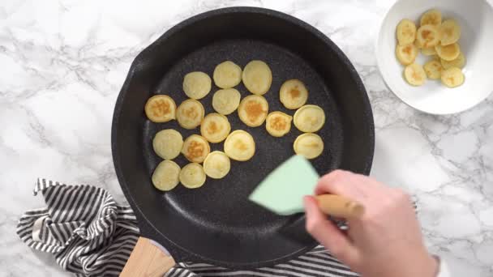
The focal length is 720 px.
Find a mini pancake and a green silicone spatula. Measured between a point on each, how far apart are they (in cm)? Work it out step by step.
Mini pancake: pixel (257, 77), depth ≈ 81.6 cm
Green silicone spatula: pixel (297, 187), depth ≈ 73.5 cm
Gap across the image ≈ 12.5 cm
Depth gap = 81.6 - 73.5 = 8.1 cm
Distance = √(gap across the image² + depth gap²) = √(12.5² + 8.1²) = 14.9 cm
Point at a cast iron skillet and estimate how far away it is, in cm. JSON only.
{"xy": [225, 199], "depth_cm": 82.8}
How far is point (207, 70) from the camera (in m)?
0.832
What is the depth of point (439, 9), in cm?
79.1
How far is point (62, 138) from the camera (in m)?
0.821
